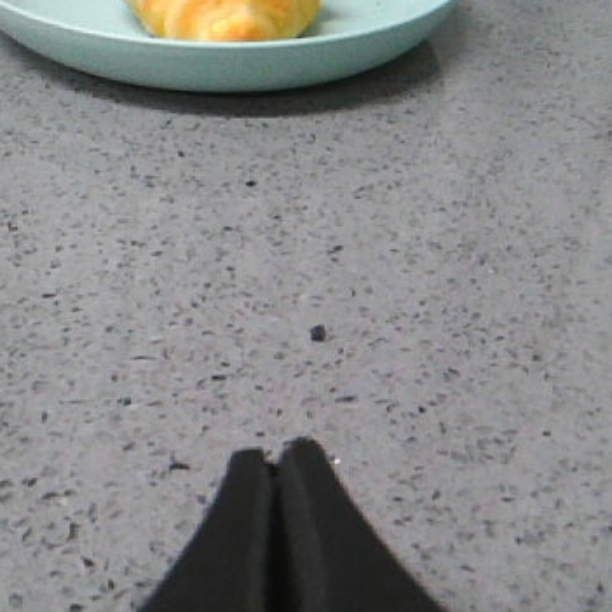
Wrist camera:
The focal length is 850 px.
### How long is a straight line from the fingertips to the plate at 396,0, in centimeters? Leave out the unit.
30.1

